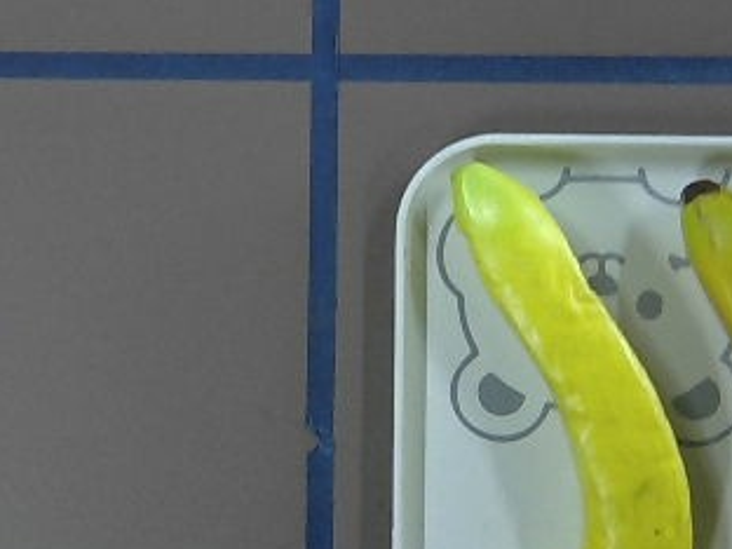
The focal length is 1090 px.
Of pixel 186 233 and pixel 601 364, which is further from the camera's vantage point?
pixel 186 233

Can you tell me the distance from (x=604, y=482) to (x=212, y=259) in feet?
0.505

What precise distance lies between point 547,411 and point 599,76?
12.0 centimetres

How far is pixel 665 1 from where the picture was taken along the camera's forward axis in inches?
14.95

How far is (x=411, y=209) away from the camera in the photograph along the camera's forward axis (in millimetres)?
382

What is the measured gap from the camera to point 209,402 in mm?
400

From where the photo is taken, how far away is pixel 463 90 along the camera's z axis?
1.263 ft

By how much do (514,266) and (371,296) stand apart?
0.196ft

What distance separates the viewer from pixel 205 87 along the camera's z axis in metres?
0.386

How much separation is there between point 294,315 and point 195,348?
3.8 centimetres

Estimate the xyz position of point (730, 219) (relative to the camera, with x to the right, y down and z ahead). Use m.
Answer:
(0.117, -0.018, 0.358)

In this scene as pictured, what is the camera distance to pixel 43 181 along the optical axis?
39.0 centimetres

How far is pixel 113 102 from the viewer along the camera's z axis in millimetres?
387

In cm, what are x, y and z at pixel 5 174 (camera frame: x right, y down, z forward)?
(-13.2, -3.6, 39.0)

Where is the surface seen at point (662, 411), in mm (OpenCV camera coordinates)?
(97, 44, 369)

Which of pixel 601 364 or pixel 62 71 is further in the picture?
pixel 62 71

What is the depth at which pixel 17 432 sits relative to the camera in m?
0.402

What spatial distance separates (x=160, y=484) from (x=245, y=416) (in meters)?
0.041

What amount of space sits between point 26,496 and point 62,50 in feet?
0.542

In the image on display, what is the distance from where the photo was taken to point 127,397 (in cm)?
40.0
